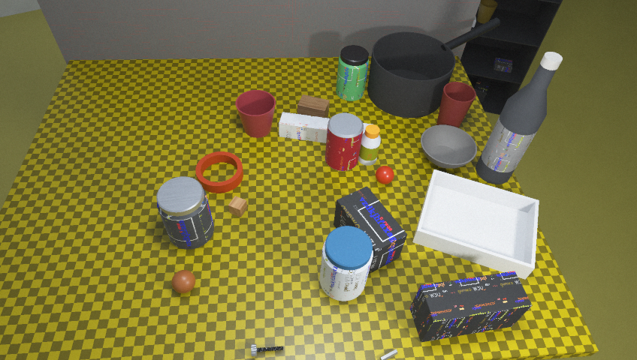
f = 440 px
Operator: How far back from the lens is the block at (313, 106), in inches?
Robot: About 40.6 in
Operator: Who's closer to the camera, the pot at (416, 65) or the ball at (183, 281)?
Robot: The ball
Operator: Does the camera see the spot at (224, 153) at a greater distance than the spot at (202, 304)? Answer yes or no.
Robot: Yes
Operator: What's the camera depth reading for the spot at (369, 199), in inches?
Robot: About 32.3 in
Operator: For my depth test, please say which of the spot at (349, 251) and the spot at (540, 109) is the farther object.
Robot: The spot at (540, 109)
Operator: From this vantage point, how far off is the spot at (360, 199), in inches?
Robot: About 32.3 in
